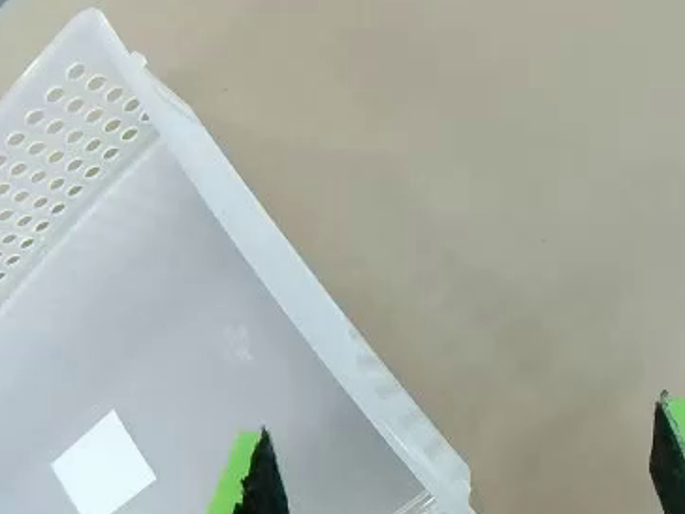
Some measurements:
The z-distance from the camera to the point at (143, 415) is 27.6 centimetres.
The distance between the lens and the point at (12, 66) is 31.6 centimetres.
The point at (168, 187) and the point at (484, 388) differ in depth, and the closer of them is the point at (484, 388).
